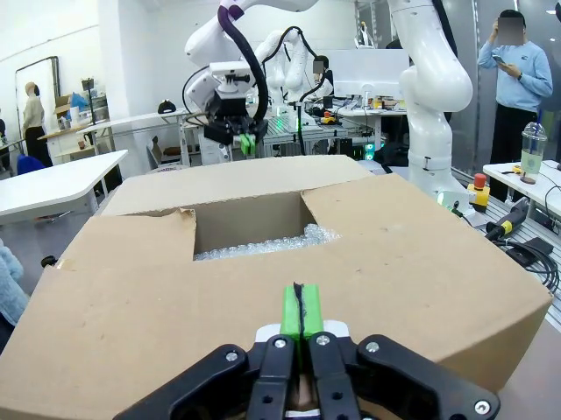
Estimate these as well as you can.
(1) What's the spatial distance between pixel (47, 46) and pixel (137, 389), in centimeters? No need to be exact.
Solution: 610 cm.
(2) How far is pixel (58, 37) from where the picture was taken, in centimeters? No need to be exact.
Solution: 379 cm.
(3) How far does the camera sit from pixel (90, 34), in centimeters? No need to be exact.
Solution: 395 cm.
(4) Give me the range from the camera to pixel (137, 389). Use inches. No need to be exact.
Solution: 5 in.
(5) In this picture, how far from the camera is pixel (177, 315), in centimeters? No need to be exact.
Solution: 17 cm.
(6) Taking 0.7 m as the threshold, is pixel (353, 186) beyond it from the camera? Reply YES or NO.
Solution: NO.
